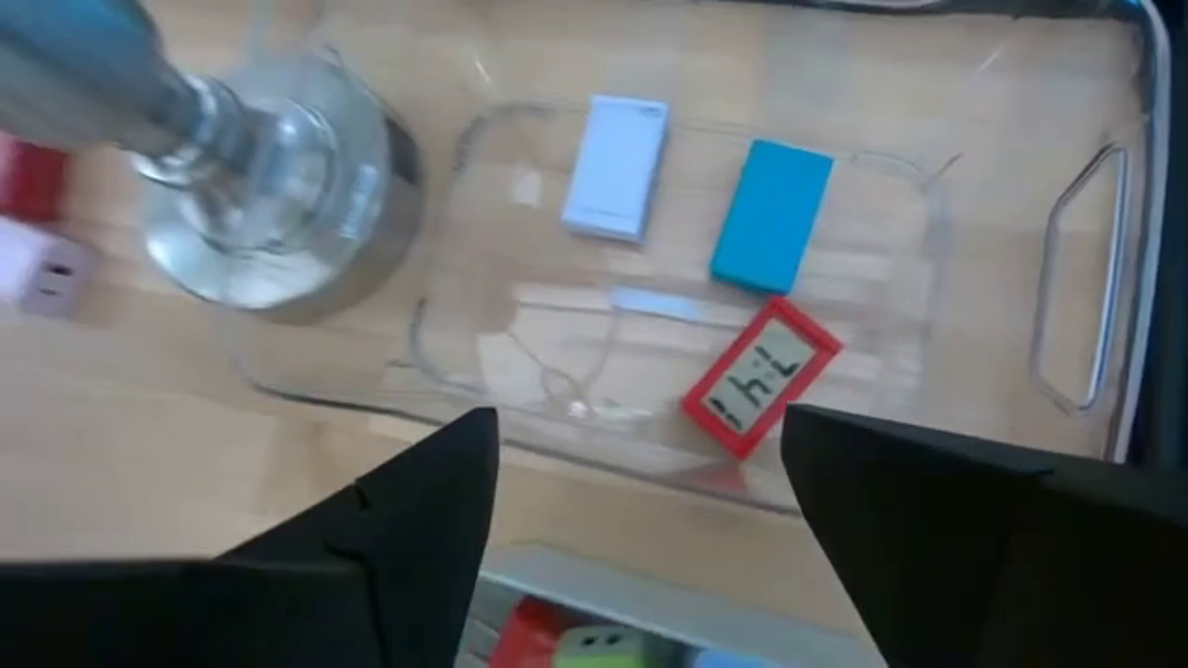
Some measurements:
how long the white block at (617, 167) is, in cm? 6.5 centimeters
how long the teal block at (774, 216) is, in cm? 6.4 centimeters
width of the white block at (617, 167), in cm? 3.7 centimeters
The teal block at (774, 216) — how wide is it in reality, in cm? 3.5 centimeters
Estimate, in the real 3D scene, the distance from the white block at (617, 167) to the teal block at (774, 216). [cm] 7.1 centimeters
